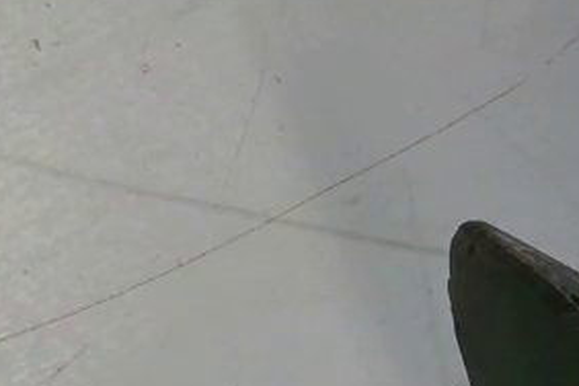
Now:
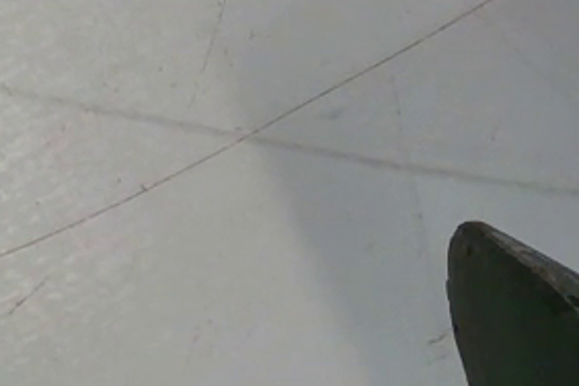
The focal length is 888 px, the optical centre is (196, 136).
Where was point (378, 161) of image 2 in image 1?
[393, 242]
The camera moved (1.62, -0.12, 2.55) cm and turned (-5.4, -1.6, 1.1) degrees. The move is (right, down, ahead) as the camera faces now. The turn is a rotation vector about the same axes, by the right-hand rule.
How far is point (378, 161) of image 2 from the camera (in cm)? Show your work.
Match in image 1: (393, 242)
Lens distortion: small
With the camera's turn undone = (393, 242) rotated by (5.4, 1.6, -1.1) degrees = (419, 154)
Shift in x = 419 - 378 = 41 px
Pixels from centre = 419 - 196 = 223 px
Depth = (focal length × move right - pixels from centre × move ahead) / shift = (888 × 1.62 - 223 × 2.55) / 41 = (1438.56 - 568.65) / 41 = 869.91 / 41 = 21.2 cm
